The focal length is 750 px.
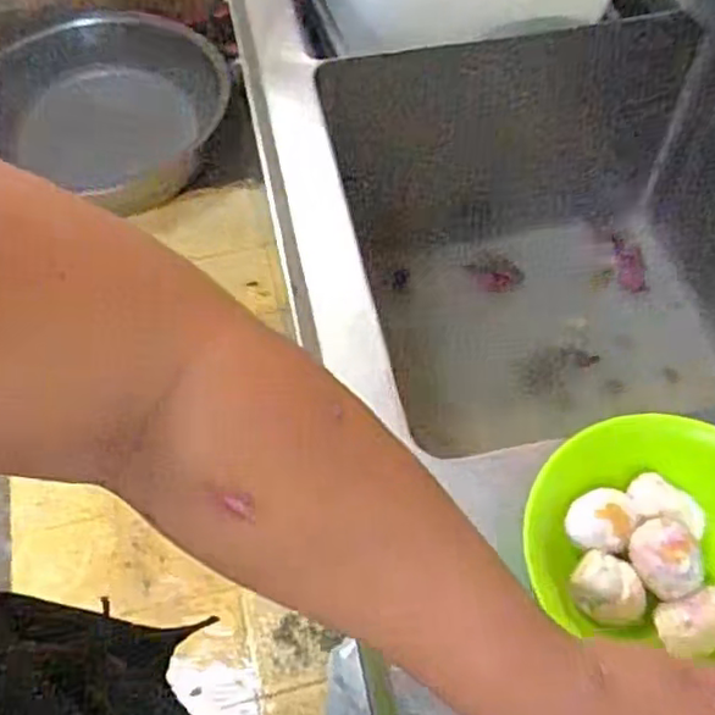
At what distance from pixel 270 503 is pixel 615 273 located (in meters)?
0.89

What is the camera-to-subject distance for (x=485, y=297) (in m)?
1.12

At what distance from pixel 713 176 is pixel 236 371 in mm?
891

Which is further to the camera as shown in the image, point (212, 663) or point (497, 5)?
point (212, 663)

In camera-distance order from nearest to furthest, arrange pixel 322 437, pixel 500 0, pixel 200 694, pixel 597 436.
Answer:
1. pixel 322 437
2. pixel 597 436
3. pixel 500 0
4. pixel 200 694

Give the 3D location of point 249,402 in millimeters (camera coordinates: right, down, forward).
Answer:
(-39, 16, 270)

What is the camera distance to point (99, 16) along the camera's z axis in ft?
6.81

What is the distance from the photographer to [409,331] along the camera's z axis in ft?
3.76

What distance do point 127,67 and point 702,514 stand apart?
2048 mm

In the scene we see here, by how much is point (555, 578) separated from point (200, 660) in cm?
95.0

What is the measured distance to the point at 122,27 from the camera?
2.08 metres

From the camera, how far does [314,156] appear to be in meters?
0.90

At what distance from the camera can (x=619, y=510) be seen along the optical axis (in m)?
0.49

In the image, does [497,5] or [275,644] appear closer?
[497,5]

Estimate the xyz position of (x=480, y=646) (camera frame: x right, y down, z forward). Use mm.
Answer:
(56, 132, 337)

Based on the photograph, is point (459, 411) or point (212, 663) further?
point (212, 663)

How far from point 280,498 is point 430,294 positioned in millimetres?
871

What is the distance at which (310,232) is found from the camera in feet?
3.02

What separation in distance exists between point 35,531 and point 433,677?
1262 mm

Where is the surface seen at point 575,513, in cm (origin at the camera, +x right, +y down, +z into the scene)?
(14.8, 10.6, 50.3)

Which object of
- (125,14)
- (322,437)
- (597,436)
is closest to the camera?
(322,437)

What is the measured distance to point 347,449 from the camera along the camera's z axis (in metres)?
0.29

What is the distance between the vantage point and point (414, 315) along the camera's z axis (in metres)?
1.14
